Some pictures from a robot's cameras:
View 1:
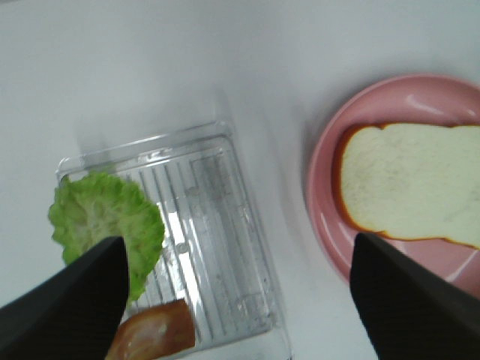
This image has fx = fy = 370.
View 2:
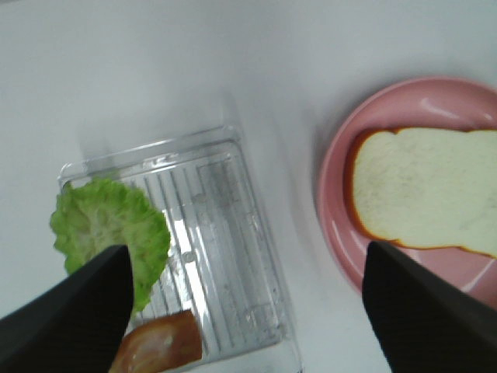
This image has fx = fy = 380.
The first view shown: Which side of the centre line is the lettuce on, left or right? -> left
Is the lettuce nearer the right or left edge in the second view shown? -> left
